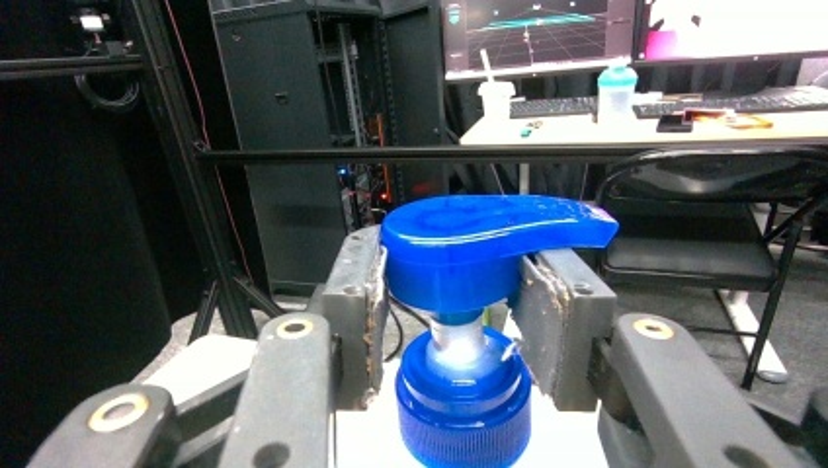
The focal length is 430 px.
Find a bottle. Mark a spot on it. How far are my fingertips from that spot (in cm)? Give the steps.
Where the fingertips would meet: pixel (446, 258), depth ≈ 11.2 cm
Bottle: pixel (620, 77), depth ≈ 101.3 cm
Forward = object depth - fingertip depth = 101.3 - 11.2 = 90.1 cm
Right of the fingertips ≈ 48.8 cm
Down from the fingertips ≈ -38.3 cm
Distance = √(forward² + right² + down²) = √(90.1² + 48.8² + (-38.3)²) = 109.4 cm
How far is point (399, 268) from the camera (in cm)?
9.0
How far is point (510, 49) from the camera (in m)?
1.389
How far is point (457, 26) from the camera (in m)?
1.392
